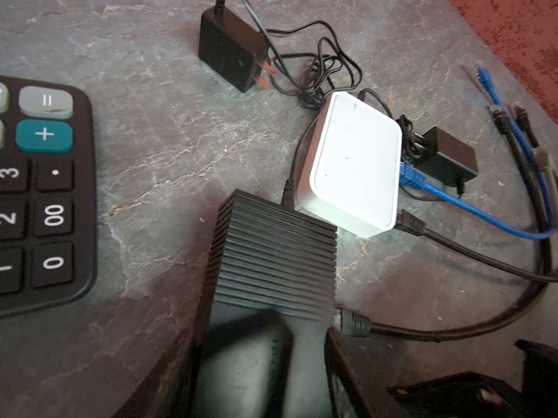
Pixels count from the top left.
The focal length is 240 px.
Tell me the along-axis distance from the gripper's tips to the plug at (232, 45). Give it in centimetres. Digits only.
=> 14.7
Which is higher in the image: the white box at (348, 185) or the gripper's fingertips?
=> the white box at (348, 185)
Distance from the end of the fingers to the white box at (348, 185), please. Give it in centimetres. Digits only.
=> 11.6
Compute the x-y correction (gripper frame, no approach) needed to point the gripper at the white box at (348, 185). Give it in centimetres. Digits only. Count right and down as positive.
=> (6.4, -2.6)
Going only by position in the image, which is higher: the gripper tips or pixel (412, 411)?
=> the gripper tips
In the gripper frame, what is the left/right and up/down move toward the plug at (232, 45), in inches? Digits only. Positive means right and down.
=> (-0.7, -4.3)
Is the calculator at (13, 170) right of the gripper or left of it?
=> left
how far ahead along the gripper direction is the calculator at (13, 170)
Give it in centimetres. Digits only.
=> 4.7
